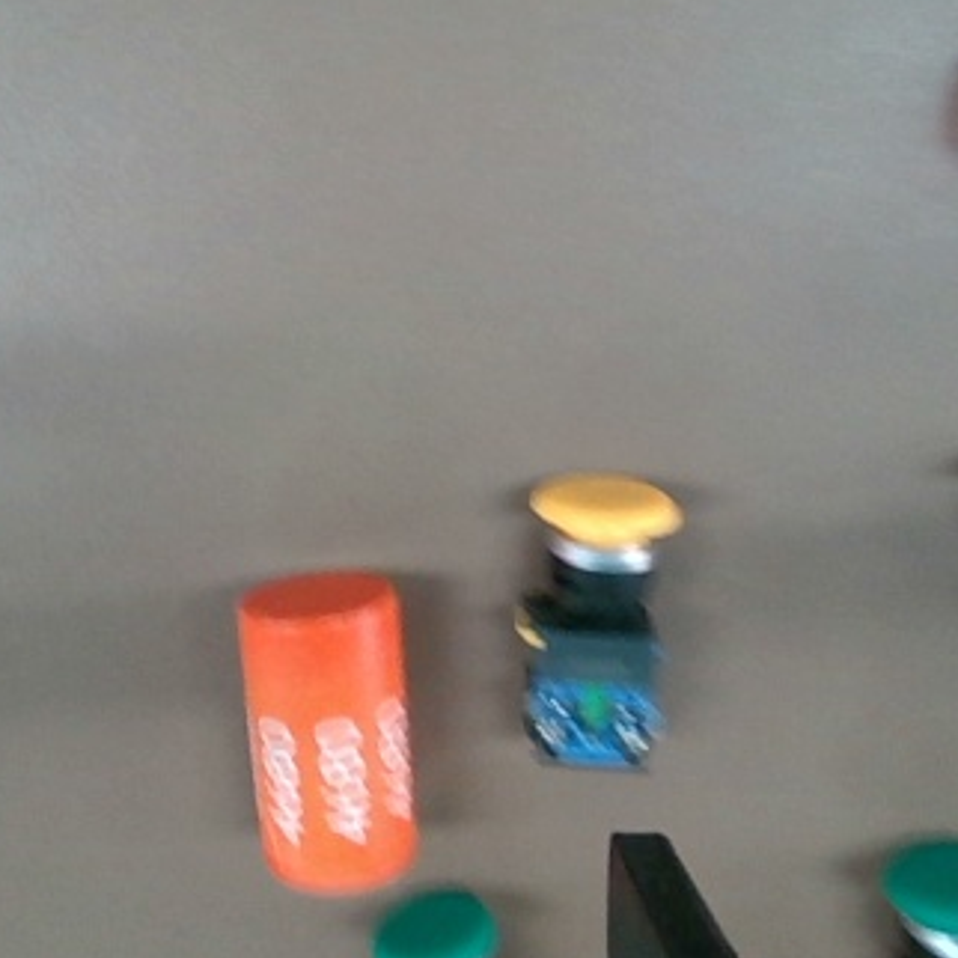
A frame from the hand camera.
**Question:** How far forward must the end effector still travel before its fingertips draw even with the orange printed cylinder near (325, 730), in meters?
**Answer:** 0.152

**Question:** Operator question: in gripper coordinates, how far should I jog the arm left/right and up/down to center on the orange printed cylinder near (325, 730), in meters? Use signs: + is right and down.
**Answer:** [0.004, 0.035]

